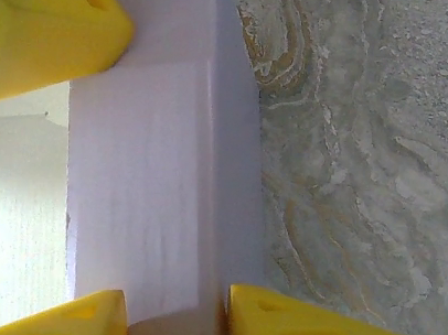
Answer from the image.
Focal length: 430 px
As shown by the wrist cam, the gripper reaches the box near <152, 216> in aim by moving up.
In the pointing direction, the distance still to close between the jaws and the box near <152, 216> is 1.0 cm.
